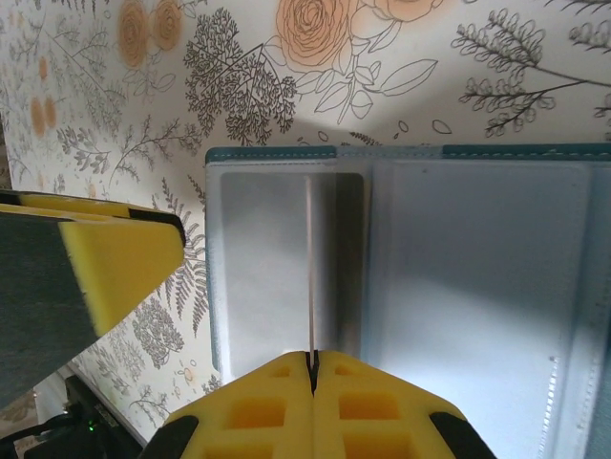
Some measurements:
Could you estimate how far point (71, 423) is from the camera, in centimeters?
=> Roughly 38.8 centimeters.
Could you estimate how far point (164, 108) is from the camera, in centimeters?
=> Roughly 22.0 centimeters.
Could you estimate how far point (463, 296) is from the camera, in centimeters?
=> Roughly 11.3 centimeters.
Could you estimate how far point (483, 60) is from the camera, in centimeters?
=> Roughly 10.8 centimeters.
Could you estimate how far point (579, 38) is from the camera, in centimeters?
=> Roughly 9.3 centimeters.
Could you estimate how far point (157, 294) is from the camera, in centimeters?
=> Roughly 26.5 centimeters.
